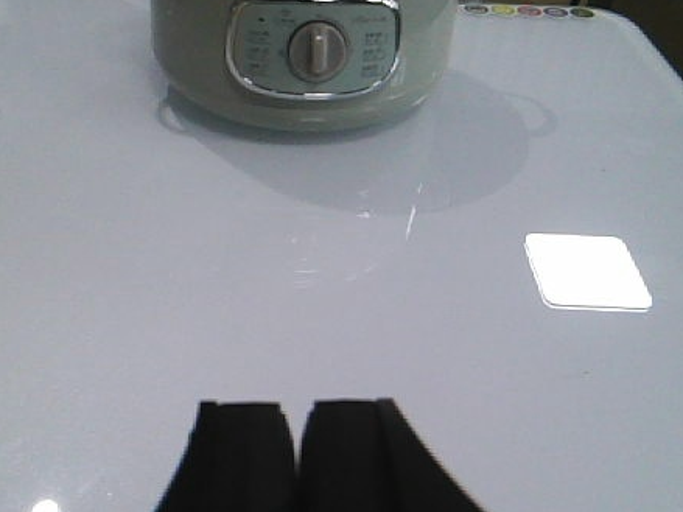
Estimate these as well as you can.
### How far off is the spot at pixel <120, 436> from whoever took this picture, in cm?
36.6cm

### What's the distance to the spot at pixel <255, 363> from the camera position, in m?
0.406m

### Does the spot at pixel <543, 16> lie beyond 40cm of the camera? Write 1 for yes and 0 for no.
1

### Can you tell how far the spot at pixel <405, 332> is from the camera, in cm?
43.5cm

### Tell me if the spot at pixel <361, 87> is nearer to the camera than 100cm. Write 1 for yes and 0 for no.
1

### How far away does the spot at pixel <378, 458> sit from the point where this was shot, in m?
0.099m

